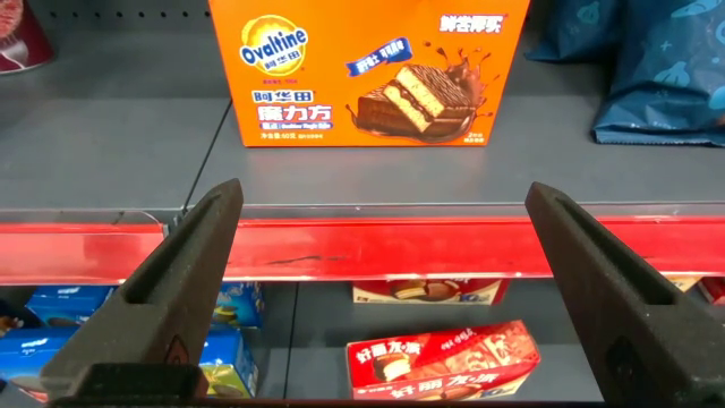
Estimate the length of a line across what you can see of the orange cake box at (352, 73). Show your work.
True size ≈ 20.9 cm
Edges: (227, 73), (508, 73)
Apparent size = 508 - 227 = 281 px
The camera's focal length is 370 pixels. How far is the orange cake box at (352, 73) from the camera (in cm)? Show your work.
Distance = focal length * true size / apparent size = 370 * 20.9 / 281 = 27.5 cm
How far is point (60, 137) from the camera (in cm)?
31.5
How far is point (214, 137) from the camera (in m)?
0.318
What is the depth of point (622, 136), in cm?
30.9
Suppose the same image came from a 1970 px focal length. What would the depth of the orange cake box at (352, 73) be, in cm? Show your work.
Distance = focal length * true size / apparent size = 1970 * 20.9 / 281 = 146.5 cm
